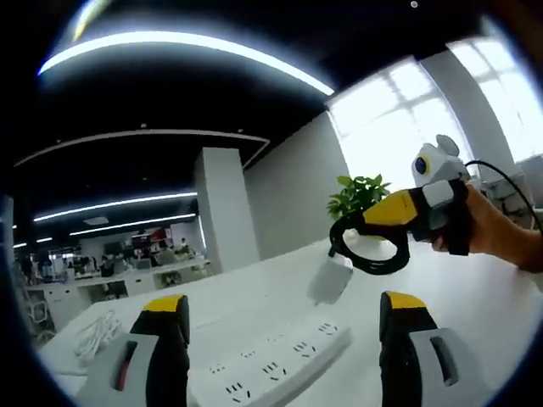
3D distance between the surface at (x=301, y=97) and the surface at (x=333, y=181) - 1.4m
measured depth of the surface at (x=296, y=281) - 0.5m
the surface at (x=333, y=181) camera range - 2.5m
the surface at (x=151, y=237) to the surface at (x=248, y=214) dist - 3.3m
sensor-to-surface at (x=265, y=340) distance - 0.2m
